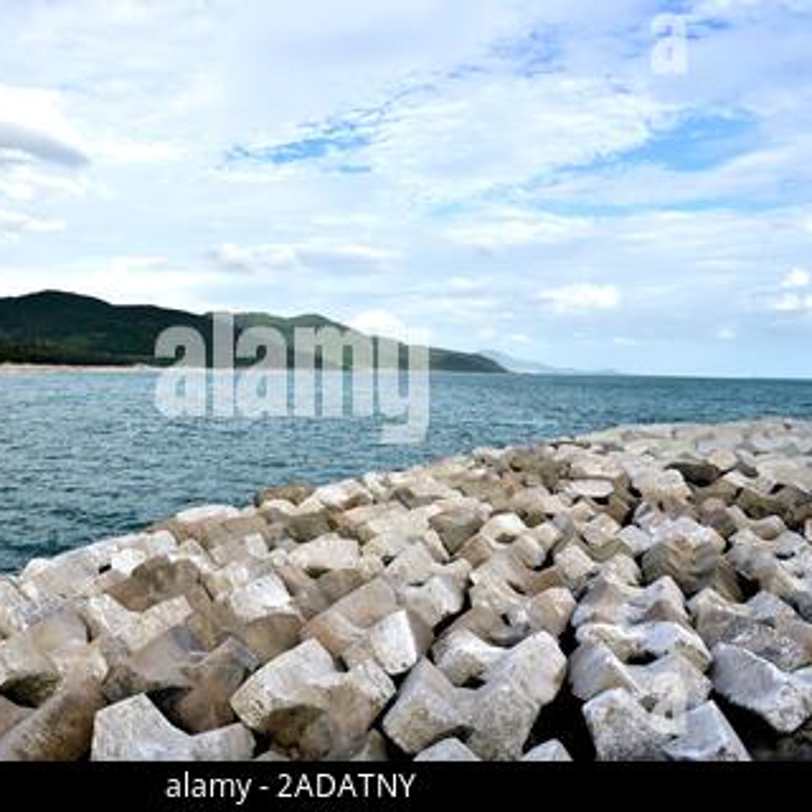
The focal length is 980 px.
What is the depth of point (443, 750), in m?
4.418
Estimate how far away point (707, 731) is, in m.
4.479
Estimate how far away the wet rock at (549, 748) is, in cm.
435.7
